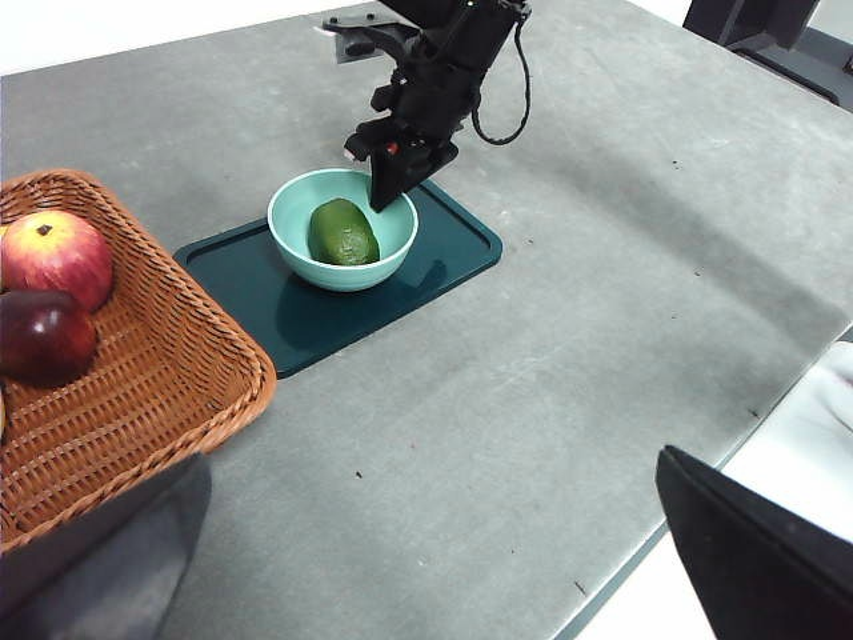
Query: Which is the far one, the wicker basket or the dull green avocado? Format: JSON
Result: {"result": "dull green avocado"}
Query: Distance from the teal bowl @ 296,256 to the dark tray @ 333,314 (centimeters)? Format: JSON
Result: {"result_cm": 5.9}
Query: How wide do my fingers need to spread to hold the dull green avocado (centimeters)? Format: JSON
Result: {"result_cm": 5.3}
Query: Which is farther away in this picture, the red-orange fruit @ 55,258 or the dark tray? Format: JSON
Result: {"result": "dark tray"}
